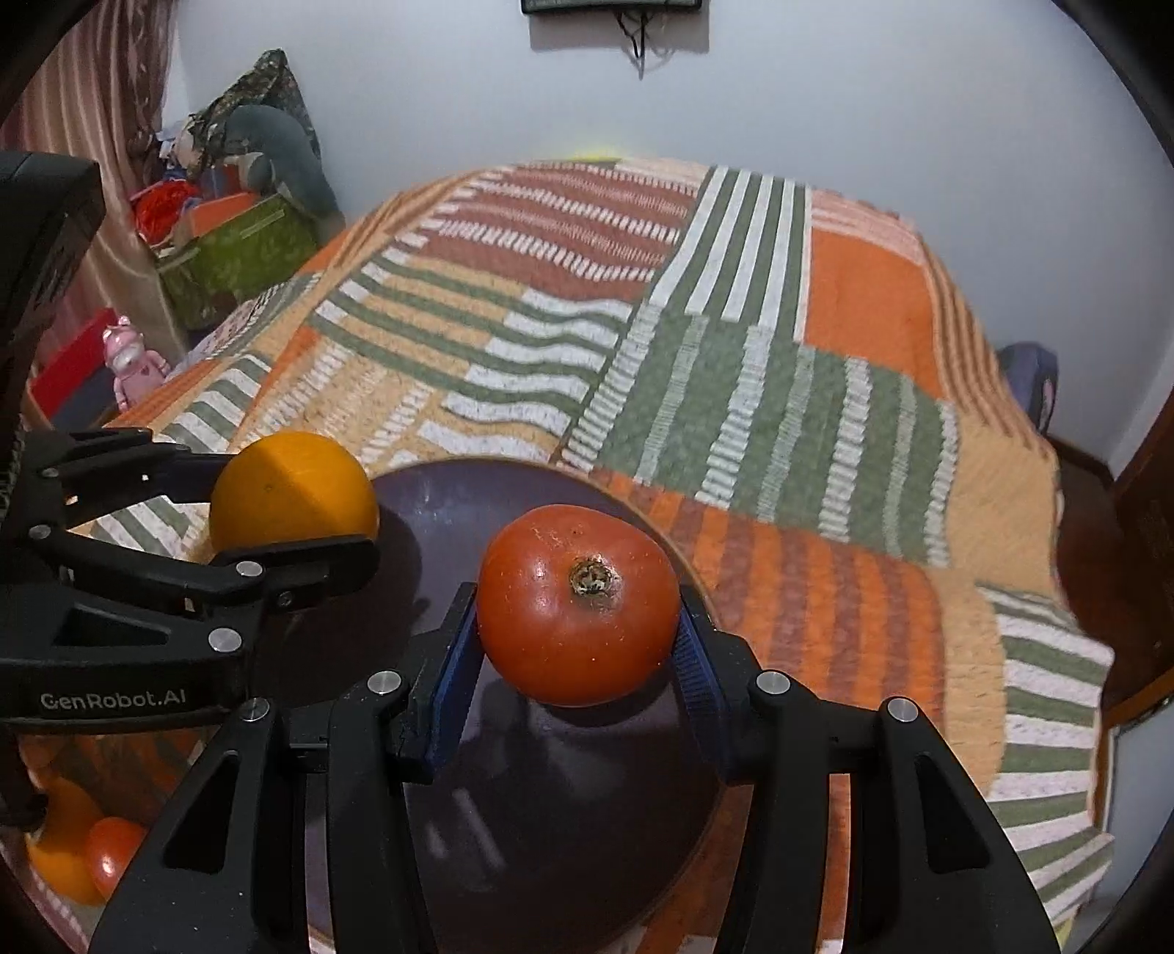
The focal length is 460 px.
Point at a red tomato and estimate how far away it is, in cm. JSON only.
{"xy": [578, 613], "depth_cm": 9.1}
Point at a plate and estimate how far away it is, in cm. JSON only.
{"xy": [441, 492], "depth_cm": 17.9}
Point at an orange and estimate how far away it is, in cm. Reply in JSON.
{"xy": [294, 492], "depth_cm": 12.3}
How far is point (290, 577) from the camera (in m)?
0.098
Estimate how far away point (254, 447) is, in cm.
12.7
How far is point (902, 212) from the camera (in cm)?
72.6
